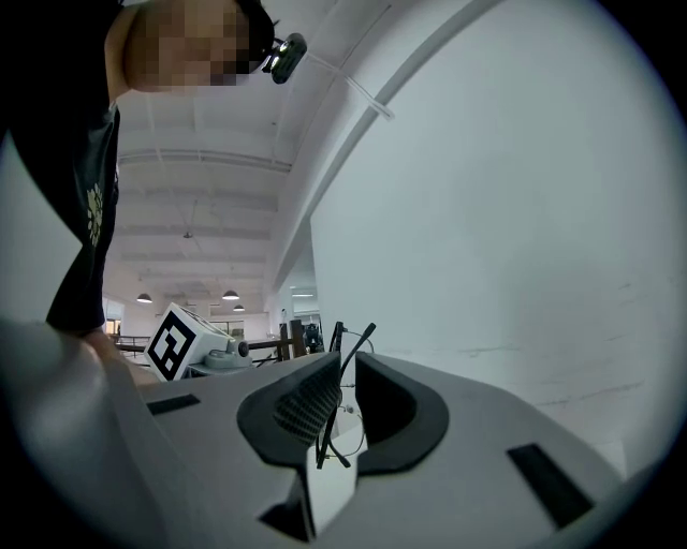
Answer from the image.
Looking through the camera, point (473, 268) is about 35.0 centimetres away.
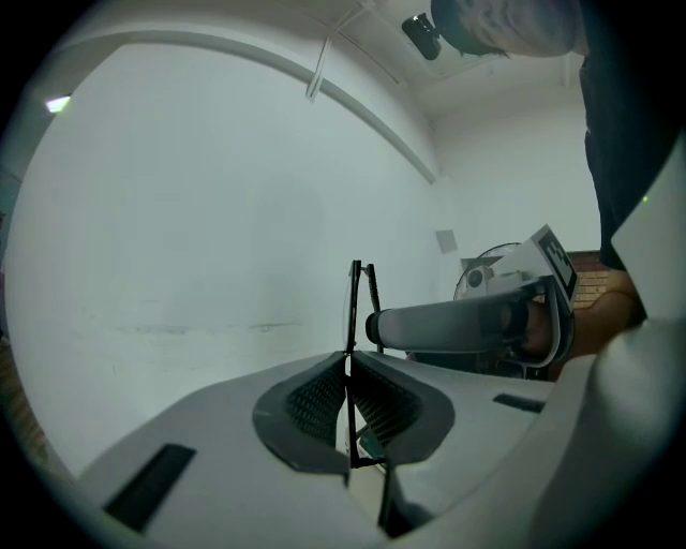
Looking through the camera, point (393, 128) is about 84.9 centimetres away.
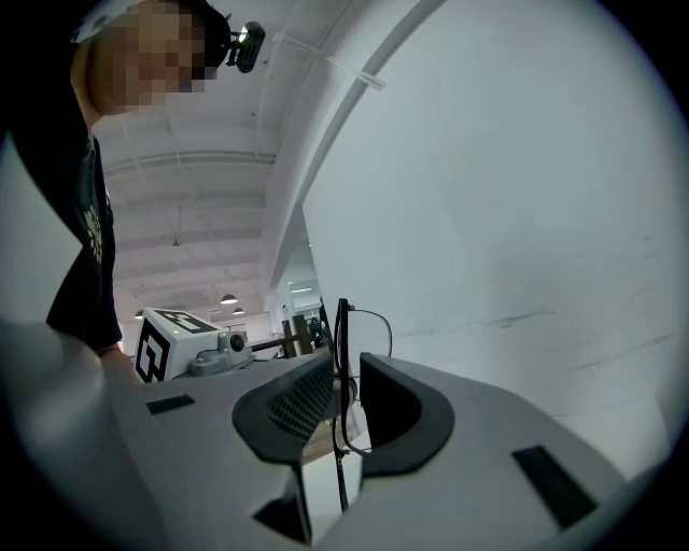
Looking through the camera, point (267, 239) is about 311.6 centimetres away.
